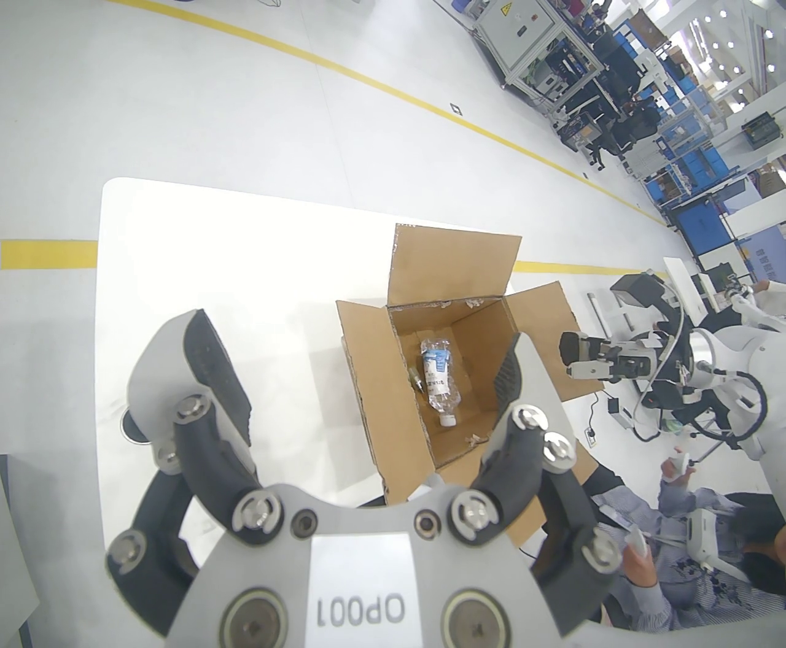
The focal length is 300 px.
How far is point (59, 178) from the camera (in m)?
0.913
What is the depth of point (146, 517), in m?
0.070
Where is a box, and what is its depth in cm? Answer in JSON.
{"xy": [449, 277], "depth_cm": 48.6}
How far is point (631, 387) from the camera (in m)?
2.730
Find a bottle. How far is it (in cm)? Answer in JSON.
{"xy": [438, 361], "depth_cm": 59.5}
